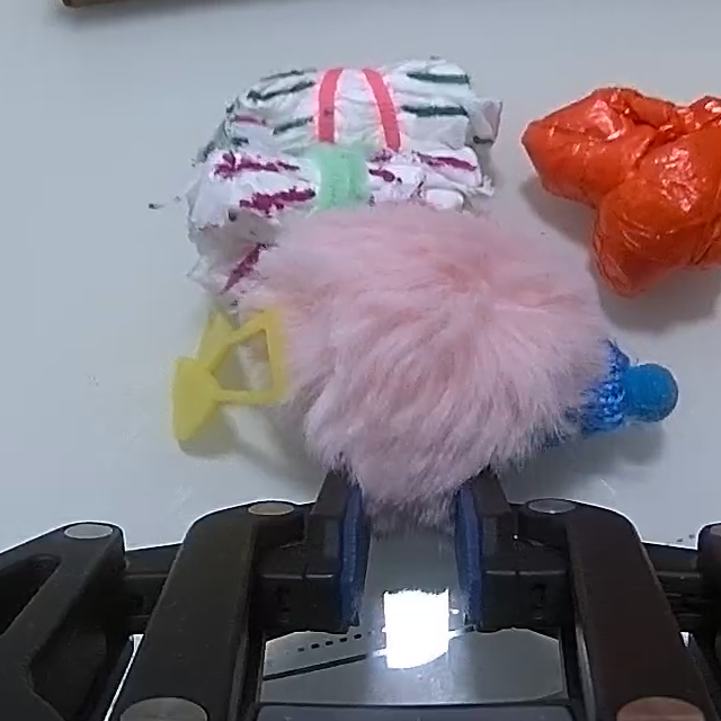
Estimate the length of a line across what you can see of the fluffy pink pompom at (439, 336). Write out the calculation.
Real span ≈ 5.9 cm
Edges: (293, 403), (587, 270)
Apparent span = √((587 - 293)² + (403 - 270)²) = 323 px
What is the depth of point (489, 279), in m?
0.147
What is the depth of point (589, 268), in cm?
20.7
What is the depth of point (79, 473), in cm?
17.9
